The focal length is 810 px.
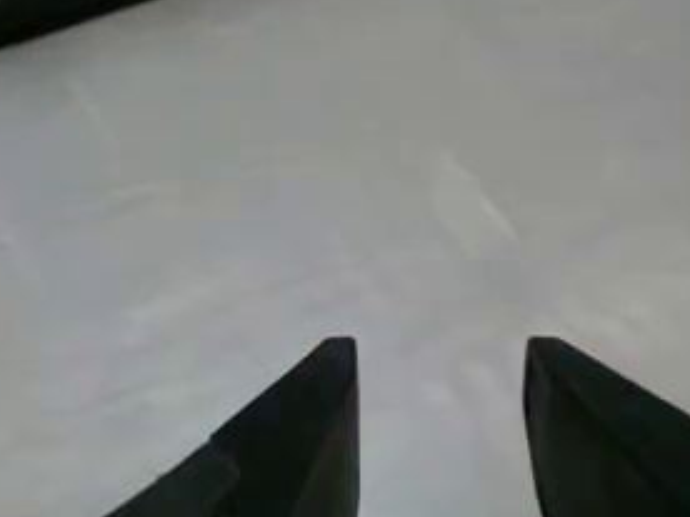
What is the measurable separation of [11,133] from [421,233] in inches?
6.21

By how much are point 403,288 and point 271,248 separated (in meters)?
0.049

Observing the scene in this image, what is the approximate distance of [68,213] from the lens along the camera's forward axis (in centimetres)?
29.0

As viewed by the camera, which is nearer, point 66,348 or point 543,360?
point 543,360

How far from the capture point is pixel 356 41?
13.72 inches

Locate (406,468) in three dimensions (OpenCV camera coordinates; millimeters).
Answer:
(19, 65, 254)

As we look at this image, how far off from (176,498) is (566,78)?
0.321m

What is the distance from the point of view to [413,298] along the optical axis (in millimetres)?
286

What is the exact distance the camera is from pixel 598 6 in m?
0.378

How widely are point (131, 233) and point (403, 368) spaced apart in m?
0.107

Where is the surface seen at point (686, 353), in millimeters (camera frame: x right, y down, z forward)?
(122, 34, 286)

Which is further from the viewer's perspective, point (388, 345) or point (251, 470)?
point (388, 345)

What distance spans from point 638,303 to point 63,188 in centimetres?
21.4

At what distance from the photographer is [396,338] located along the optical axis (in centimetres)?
27.7

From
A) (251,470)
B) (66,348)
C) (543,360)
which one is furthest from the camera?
(66,348)

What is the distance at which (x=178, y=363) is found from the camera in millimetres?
265

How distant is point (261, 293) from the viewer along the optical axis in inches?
11.05

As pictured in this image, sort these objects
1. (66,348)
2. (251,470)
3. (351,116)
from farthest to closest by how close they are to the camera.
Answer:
(351,116), (66,348), (251,470)

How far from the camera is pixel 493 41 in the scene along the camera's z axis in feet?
1.174

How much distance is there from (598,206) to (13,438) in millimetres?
224

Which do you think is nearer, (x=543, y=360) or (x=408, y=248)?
(x=543, y=360)

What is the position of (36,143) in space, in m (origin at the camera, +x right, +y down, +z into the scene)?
(-0.115, -0.043, 0.303)

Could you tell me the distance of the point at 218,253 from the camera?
0.288 metres
